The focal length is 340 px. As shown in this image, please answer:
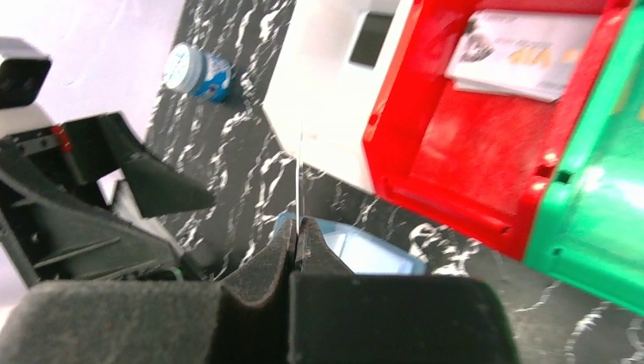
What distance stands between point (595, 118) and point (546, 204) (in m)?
0.05

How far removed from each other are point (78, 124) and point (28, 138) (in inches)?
1.50

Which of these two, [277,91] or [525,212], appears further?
[277,91]

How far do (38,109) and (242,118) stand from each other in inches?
9.70

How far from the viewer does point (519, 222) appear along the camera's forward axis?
20.0cm

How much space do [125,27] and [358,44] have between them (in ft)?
1.50

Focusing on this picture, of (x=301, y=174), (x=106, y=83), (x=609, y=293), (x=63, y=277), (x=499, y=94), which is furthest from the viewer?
(x=106, y=83)

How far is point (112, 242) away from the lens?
8.48 inches

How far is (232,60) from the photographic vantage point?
1.655ft

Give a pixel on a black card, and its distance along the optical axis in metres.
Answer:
(370, 37), 0.353 metres

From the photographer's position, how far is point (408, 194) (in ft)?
0.87

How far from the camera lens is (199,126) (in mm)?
544

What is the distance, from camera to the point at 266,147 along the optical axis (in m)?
0.44

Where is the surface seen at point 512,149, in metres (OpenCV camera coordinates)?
(0.144, -0.025, 0.261)

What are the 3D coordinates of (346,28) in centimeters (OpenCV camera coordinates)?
(2.6, -16.0, 35.8)

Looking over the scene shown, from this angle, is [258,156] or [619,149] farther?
[258,156]

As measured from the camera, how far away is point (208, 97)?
494 millimetres

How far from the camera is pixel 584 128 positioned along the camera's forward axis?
0.559ft
